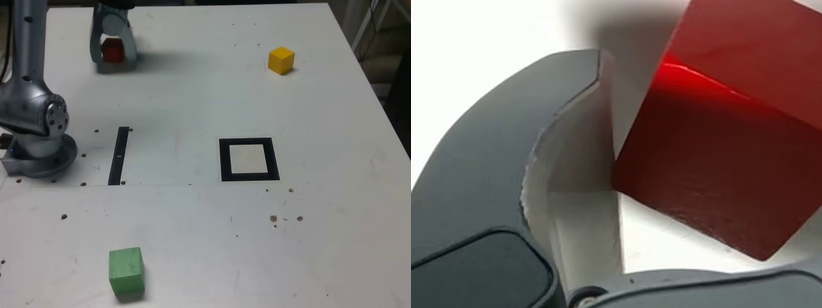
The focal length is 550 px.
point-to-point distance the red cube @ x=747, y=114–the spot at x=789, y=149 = 1.0 centimeters
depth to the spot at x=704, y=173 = 11.1 centimeters
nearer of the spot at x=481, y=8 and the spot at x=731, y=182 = the spot at x=731, y=182
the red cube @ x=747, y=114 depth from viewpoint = 9.9 centimeters
